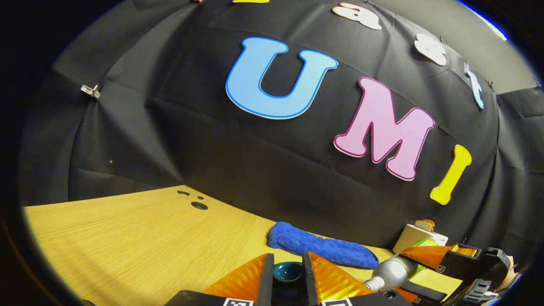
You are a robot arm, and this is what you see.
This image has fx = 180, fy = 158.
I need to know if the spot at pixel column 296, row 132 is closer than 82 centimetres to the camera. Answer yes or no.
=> yes
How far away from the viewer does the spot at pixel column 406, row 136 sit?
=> Approximately 50.7 centimetres.
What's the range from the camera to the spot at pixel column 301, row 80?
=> The depth is 54.9 centimetres.
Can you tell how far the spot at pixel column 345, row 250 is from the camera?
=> Its depth is about 40.3 centimetres.
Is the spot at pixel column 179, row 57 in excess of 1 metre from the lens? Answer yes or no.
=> no
